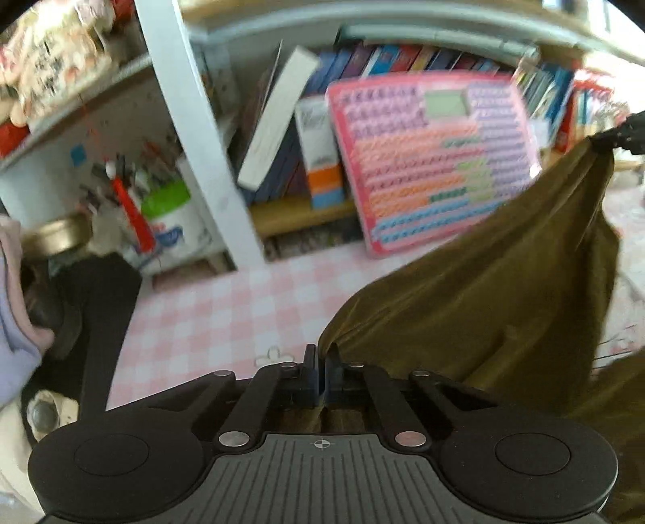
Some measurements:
In terms of depth, which comes first from the camera: the bookshelf at pixel column 298, row 209 or the pink-and-white checked tablecloth at pixel column 225, row 310? Tell me briefly. The pink-and-white checked tablecloth is closer to the camera.
Which has more distance from the camera: the spot at pixel column 311, row 192 or the spot at pixel column 491, row 508? Tell me briefly. Probably the spot at pixel column 311, row 192.
How far into the scene is the spot at pixel column 455, row 218, counting from the camera in centimetres? Tell me briefly. Looks like 36.4 cm.
Tell me whether the spot at pixel column 529, row 138 is closer to the camera than the spot at pixel column 279, row 136. True or false? False.
